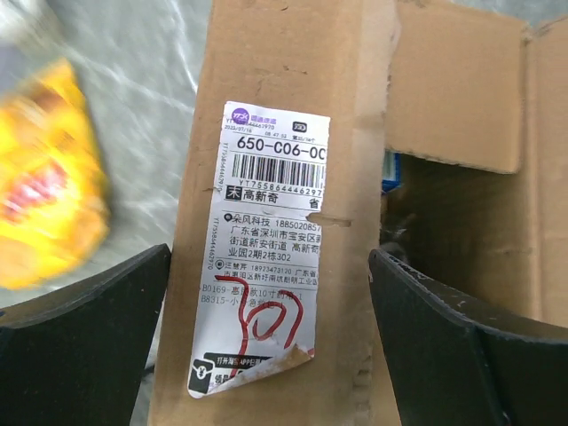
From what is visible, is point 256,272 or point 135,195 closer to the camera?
point 256,272

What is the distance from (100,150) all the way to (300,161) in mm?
357

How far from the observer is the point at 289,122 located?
165 millimetres

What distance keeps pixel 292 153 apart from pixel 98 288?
101mm

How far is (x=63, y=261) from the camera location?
15.12 inches

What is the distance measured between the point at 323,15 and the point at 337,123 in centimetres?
5.7

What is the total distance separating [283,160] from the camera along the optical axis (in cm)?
16.3

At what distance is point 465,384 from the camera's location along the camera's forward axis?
2.74 inches

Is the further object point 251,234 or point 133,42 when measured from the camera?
point 133,42

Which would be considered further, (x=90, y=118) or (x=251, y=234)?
(x=90, y=118)

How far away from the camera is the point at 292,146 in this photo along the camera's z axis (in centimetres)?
16.4

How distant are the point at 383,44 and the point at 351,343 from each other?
149mm

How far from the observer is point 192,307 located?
146 millimetres

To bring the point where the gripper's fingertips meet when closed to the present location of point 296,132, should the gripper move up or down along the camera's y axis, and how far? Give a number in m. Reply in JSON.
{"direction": "up", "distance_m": 0.057}

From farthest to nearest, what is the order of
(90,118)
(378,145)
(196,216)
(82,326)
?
(90,118), (378,145), (196,216), (82,326)

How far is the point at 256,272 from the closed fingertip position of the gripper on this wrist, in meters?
0.01

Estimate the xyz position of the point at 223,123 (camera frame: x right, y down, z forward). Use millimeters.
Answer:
(-27, -42, 159)

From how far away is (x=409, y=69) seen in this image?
0.601 ft

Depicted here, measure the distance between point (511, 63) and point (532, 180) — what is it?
0.214 feet

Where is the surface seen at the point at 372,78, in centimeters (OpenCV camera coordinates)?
(4.5, -6.9, 17.5)

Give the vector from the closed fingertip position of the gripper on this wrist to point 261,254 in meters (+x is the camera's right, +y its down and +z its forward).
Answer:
(-0.004, 0.000, 0.006)

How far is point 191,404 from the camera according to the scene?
5.46 inches

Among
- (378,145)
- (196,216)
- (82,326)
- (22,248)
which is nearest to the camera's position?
(82,326)

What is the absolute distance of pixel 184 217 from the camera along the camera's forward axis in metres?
0.15

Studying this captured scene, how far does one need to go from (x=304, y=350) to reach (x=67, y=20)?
55.3 cm

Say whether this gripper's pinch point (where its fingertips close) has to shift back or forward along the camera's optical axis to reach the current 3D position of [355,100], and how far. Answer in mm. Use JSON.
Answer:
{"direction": "forward", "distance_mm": 24}

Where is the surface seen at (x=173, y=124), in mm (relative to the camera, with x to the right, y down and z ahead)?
(-133, -110, 420)
